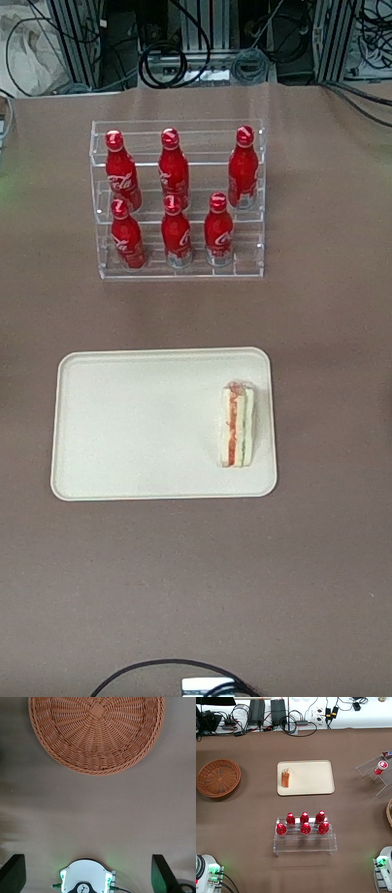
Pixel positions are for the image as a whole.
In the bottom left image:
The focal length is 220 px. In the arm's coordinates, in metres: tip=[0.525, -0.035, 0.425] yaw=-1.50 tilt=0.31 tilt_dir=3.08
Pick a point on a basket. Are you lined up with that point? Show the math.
Basket: at (97, 711)
Where the gripper would land: (106, 734)
Error right in the image: about -0.021 m
Error up in the image: about 0.057 m
Image right, in the arm's axes = (cos(yaw), sin(yaw)) = (cos(-1.50), sin(-1.50)) = (0.071, -0.997)
Image up, in the arm's axes = (-sin(yaw), cos(yaw)) = (0.997, 0.071)
Move = error right * image right + error up * image up = -0.021 * (0.071, -0.997) + 0.057 * (0.997, 0.071) = (0.055, 0.025) m
New position = tip + move = (0.525, -0.035) + (0.055, 0.025) = (0.580, -0.010) m
Distance to move = sqrt(0.055^2 + 0.025^2) = 0.060 m
Lined up (within 0.02 m)? 0.060 >= 0.02, so no
